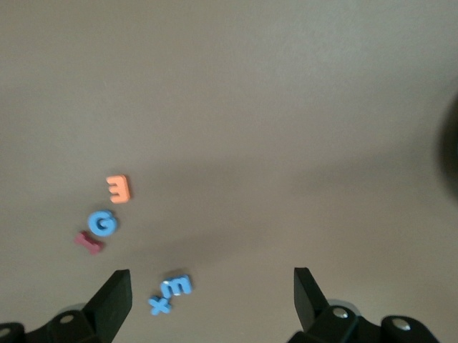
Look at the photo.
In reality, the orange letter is 23 mm wide.
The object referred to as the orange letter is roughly 33 mm long.
